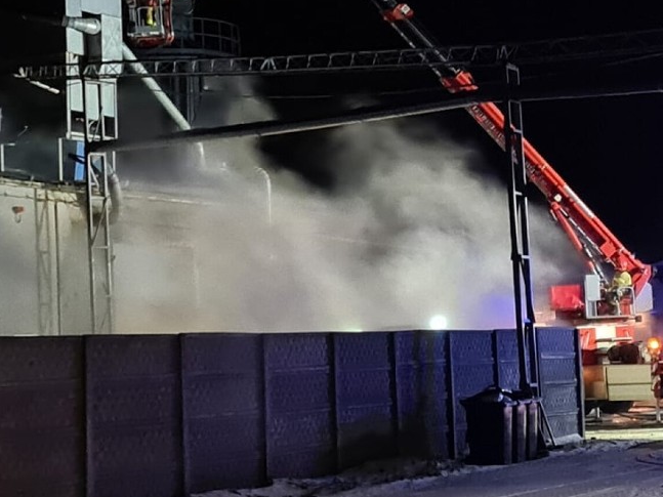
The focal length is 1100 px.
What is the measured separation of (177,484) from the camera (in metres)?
13.1

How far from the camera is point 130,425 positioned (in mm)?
12635

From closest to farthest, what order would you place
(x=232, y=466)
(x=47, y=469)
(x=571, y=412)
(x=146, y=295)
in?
(x=47, y=469) < (x=232, y=466) < (x=571, y=412) < (x=146, y=295)

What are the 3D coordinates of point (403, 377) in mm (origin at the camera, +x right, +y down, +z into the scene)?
(1092, 1965, 16821)

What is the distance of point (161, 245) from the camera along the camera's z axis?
88.0ft

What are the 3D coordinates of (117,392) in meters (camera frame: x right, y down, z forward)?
(-2.42, 1.63, 12.51)

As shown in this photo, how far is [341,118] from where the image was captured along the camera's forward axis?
18.7 m

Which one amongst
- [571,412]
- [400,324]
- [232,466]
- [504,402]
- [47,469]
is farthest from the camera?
[400,324]

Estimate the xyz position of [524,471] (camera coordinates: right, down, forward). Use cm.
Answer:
(283, 328, 1622)

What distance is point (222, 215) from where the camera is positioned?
94.6ft

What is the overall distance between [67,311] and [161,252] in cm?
369

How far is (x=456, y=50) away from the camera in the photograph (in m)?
19.8

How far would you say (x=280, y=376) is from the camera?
48.2 ft

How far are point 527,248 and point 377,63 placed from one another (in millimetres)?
5145

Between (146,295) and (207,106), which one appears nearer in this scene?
(146,295)

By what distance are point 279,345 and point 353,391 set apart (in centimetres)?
164

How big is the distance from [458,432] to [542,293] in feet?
42.5

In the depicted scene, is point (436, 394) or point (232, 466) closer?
point (232, 466)

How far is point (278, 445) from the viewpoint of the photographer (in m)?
14.5

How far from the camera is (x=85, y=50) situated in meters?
25.7

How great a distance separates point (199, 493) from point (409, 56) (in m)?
11.7

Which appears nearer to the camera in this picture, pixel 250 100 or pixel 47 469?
pixel 47 469

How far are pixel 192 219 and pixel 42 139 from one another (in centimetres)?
411
